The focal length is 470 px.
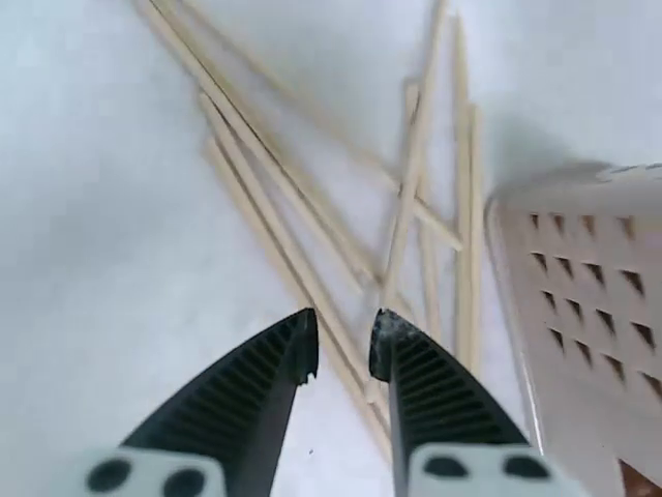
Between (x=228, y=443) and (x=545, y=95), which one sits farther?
(x=545, y=95)

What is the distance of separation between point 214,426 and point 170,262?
116mm

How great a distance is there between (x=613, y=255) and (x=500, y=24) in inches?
4.66

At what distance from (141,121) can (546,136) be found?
0.175 m

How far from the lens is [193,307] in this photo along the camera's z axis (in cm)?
19.5

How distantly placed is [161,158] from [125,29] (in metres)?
0.050

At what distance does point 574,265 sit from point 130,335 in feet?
0.566

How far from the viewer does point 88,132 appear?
18.1 centimetres

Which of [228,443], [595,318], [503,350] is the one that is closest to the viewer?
[228,443]

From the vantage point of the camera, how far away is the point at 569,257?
6.53 inches

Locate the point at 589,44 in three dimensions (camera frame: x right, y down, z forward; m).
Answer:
(0.113, -0.093, 0.213)

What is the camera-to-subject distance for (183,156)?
188mm

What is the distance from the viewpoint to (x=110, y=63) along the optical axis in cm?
18.0

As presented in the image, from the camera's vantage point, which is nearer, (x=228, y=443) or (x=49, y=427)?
(x=228, y=443)

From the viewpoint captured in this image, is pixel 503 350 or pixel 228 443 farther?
pixel 503 350

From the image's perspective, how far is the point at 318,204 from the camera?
199 millimetres

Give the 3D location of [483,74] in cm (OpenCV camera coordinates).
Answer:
(6.3, -7.7, 20.5)

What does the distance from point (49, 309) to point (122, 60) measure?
0.101 meters

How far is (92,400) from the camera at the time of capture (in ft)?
0.628

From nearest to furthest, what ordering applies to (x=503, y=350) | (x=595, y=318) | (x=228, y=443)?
(x=228, y=443) < (x=595, y=318) < (x=503, y=350)

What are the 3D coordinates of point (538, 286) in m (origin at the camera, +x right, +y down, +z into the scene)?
(0.081, 0.015, 0.192)

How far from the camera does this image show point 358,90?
0.647 ft

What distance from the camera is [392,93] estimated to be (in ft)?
0.655
